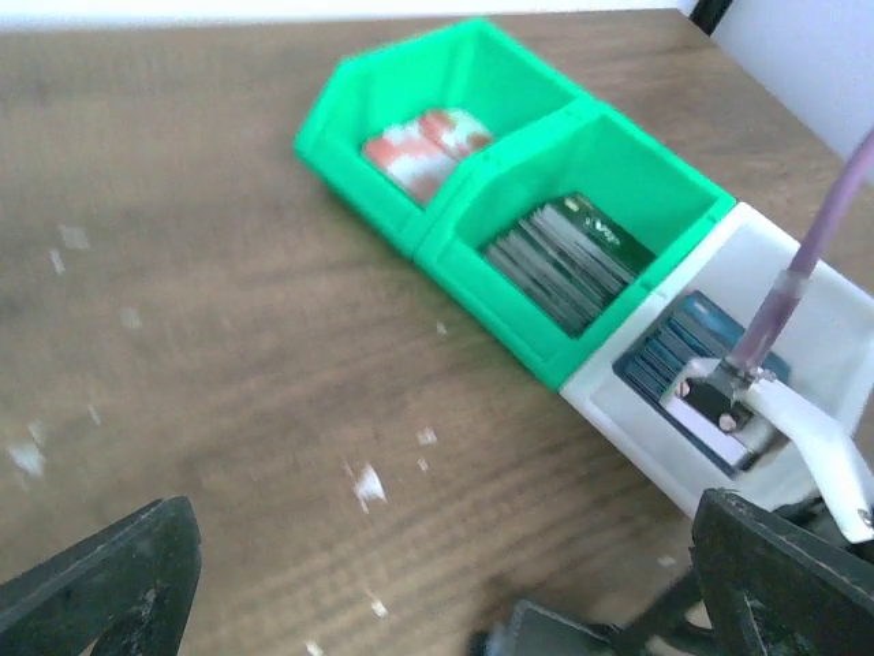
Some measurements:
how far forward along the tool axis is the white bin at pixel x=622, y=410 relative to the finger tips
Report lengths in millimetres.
174
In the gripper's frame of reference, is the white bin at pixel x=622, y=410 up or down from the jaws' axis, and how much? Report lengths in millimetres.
down 89
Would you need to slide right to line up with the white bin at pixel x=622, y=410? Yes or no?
yes
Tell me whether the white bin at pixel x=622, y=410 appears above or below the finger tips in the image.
above
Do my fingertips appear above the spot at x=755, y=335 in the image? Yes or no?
no
